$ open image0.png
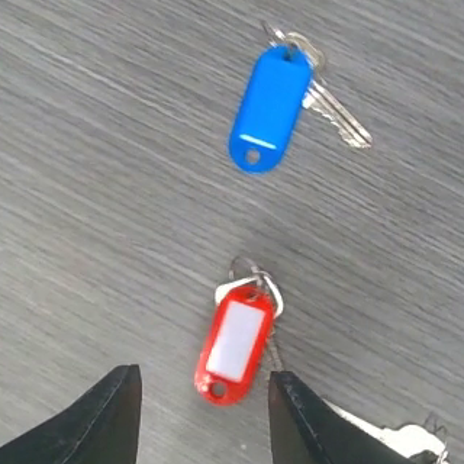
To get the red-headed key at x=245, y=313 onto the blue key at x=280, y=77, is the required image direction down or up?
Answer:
up
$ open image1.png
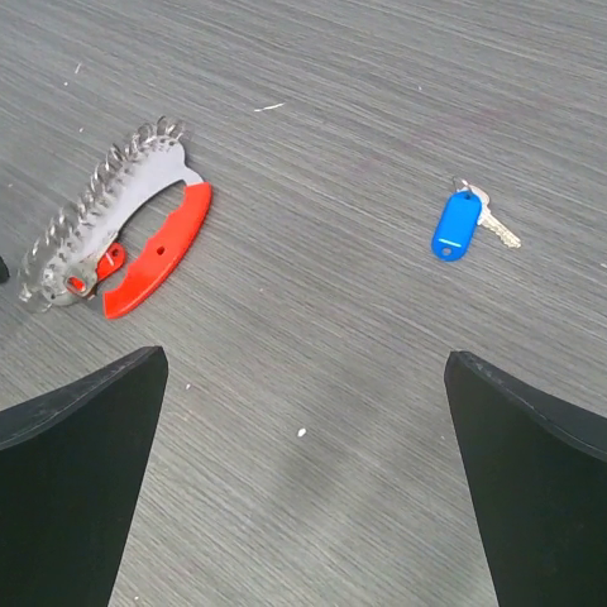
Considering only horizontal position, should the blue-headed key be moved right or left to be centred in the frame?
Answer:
left
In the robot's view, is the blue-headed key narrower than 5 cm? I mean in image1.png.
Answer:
yes
